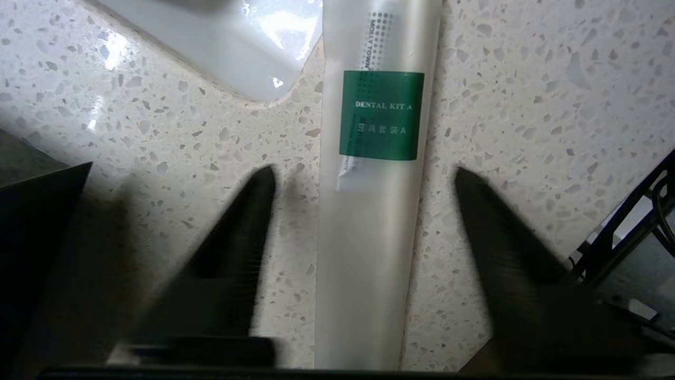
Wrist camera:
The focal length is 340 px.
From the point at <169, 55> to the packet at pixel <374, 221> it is 9.7 centimeters.
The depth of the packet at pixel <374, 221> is 12.3 centimeters.
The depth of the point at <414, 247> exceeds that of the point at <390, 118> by 2.7 centimeters.
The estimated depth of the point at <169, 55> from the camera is 12.5 centimeters.
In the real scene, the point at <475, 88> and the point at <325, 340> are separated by 11.5 centimeters, point to point.
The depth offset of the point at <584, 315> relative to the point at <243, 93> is -6.2 centimeters.
